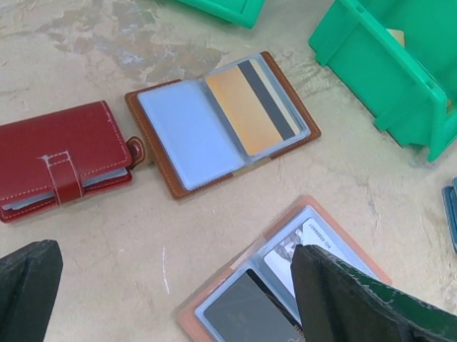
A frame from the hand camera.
If the image centre were the origin and the x-axis pointed right, would the red wallet's x value be negative or positive?
negative

Suppose a toss meant for the red wallet hit the black card at (248,316) instead. Did it go wide to the left or right of the target, as seen by the camera?
right

Treated as a south-up map, would the red wallet lie to the south of the black card at (248,316)?
yes

